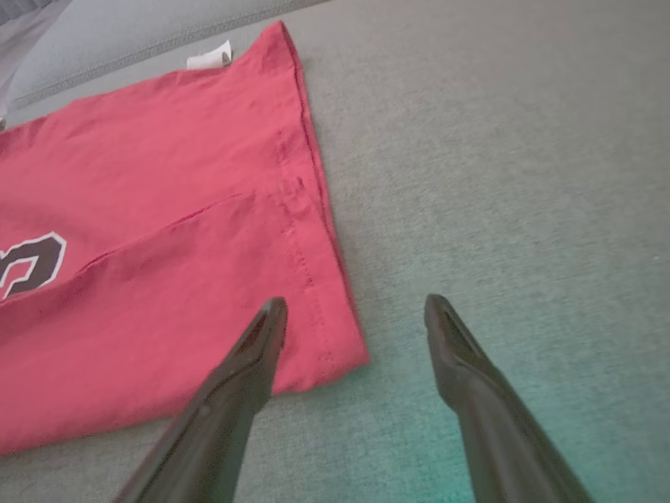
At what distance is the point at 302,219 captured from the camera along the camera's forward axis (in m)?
0.150

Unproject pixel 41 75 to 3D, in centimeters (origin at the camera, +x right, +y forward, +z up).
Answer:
(-43.7, 53.2, 26.3)

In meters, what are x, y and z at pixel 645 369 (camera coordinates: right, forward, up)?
(0.100, 0.101, -0.038)

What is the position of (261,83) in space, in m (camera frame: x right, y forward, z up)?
(-0.047, 0.231, 0.107)

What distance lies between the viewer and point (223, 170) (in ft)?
0.618

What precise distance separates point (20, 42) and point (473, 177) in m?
3.306

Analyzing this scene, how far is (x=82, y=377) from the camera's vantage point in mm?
135

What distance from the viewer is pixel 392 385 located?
0.385ft

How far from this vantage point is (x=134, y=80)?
302 millimetres

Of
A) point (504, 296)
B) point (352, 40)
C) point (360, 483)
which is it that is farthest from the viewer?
point (352, 40)

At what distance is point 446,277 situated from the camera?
0.444ft

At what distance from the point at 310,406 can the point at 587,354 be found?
97 mm

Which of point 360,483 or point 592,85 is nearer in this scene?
point 360,483

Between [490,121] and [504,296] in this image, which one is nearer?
[504,296]

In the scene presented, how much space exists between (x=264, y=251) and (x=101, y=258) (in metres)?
0.075

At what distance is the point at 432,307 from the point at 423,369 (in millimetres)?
33

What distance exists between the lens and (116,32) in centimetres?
53.3

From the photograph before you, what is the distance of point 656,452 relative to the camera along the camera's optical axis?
0.088 meters

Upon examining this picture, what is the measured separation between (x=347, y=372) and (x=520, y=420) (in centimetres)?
6.9

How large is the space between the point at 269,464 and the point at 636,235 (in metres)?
0.161

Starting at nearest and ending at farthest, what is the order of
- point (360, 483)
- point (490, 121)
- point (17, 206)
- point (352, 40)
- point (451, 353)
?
point (451, 353) < point (360, 483) < point (490, 121) < point (17, 206) < point (352, 40)

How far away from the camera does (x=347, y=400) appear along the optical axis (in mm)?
118

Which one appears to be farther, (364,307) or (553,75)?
(553,75)
